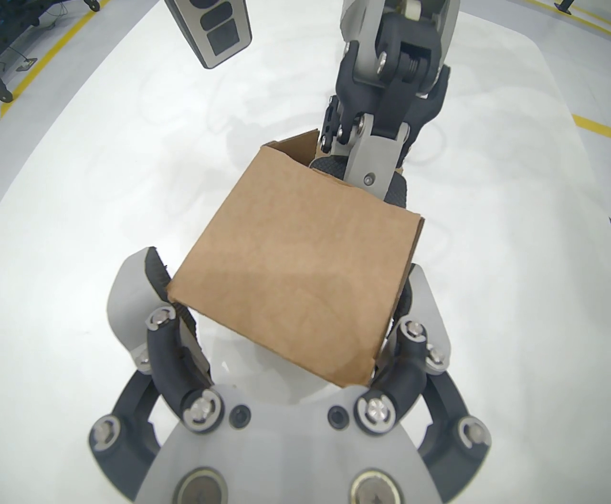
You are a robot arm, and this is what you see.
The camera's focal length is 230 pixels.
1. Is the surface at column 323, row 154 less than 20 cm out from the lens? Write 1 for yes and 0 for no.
1
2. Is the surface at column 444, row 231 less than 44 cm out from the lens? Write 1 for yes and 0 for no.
1
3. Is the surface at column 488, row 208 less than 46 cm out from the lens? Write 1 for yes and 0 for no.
1
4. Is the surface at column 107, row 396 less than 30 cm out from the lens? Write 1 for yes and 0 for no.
1
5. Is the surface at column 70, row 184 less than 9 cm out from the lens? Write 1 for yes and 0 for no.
0
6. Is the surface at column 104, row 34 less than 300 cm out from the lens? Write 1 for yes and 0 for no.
1
